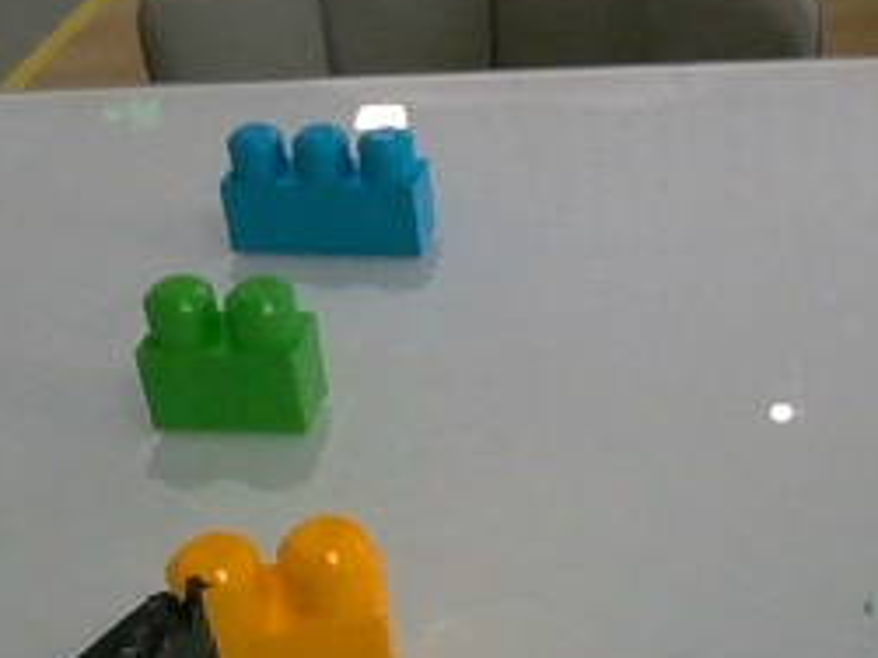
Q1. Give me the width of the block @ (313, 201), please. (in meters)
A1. 0.061 m

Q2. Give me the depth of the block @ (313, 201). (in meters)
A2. 0.664 m

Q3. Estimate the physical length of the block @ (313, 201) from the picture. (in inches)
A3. 4.0 in

